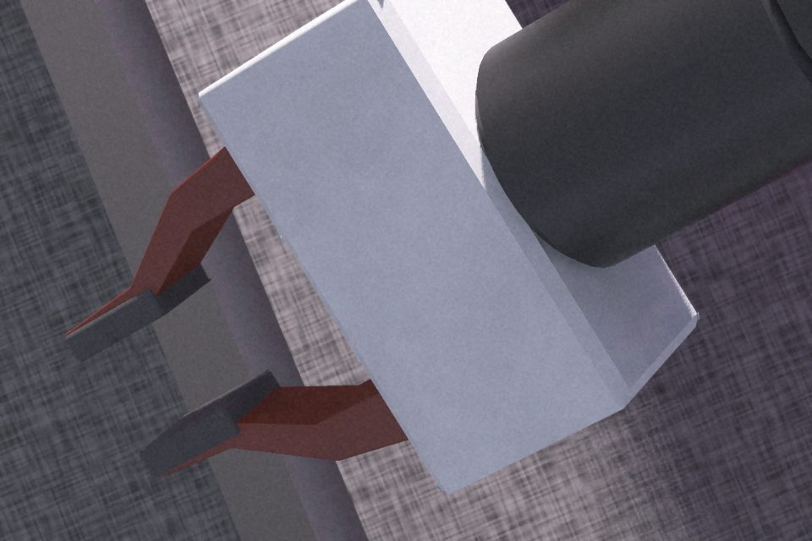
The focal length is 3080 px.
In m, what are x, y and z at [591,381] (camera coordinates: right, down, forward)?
(0.041, 0.025, 0.686)

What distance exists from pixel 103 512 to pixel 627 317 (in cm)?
106.0

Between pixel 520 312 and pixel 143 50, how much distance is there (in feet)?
1.852

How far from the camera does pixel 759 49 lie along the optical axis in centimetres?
64.2

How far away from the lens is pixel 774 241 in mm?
1740

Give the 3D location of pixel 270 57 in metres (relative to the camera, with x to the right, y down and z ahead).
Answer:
(-0.030, -0.048, 0.690)

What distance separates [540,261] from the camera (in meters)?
0.682

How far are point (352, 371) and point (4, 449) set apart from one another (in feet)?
0.658

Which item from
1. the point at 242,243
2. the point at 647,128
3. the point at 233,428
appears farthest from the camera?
the point at 242,243

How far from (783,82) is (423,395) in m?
0.118

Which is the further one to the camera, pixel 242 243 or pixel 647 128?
pixel 242 243

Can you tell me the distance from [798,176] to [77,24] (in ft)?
2.985

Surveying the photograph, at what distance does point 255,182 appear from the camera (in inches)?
27.67

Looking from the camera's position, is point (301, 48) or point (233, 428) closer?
point (301, 48)

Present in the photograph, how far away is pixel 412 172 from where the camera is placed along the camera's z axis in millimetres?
686

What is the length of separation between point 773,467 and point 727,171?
108.5 cm

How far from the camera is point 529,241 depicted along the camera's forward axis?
2.238 feet

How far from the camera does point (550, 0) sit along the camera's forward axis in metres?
1.750

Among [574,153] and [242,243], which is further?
[242,243]

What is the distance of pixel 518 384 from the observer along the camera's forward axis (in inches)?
27.31

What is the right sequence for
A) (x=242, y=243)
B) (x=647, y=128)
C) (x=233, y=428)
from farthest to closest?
(x=242, y=243) > (x=233, y=428) > (x=647, y=128)

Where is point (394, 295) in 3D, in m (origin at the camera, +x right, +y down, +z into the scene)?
(-0.003, 0.006, 0.698)

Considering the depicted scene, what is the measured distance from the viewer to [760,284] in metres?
1.738
